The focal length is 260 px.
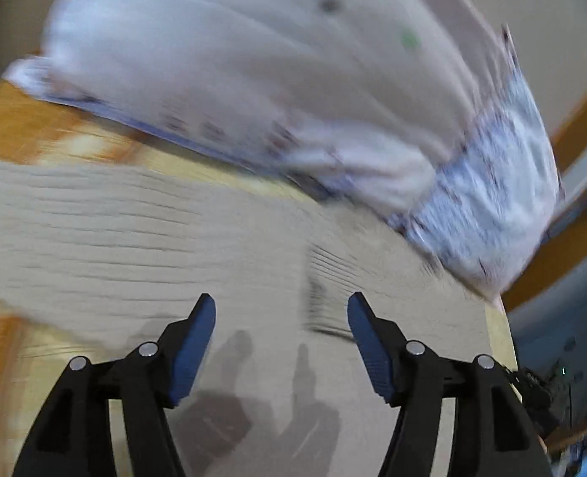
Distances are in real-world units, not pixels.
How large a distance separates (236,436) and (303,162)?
0.236m

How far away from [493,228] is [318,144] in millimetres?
325

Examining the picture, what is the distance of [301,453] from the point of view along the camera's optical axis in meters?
0.124

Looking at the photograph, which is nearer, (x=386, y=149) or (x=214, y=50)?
(x=214, y=50)

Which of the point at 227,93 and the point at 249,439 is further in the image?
the point at 227,93

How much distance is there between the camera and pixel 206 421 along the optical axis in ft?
0.369

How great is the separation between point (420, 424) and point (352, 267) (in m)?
0.210

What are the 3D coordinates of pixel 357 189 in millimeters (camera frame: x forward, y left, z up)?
(274, -70, 54)

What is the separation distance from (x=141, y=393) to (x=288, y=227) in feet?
0.618

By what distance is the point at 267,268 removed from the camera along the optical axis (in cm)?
19.8

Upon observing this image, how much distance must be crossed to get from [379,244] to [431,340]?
13.6 centimetres

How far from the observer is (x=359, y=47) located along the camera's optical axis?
6.45 inches

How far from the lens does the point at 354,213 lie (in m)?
0.287

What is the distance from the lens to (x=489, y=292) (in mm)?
429

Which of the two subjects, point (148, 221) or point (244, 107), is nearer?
point (148, 221)

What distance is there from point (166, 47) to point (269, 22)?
3.16 inches

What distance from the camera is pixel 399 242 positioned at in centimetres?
33.3

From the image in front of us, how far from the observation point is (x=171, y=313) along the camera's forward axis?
140 mm

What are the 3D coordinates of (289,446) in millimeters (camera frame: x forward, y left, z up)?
(124, 1, -131)

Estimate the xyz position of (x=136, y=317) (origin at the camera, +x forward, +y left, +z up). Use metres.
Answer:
(0.125, 0.090, -0.046)

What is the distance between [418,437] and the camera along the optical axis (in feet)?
0.126

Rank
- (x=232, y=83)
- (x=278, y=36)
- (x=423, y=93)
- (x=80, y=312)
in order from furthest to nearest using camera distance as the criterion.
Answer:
(x=423, y=93), (x=232, y=83), (x=278, y=36), (x=80, y=312)

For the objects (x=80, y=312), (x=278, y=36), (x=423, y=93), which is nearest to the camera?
(x=80, y=312)
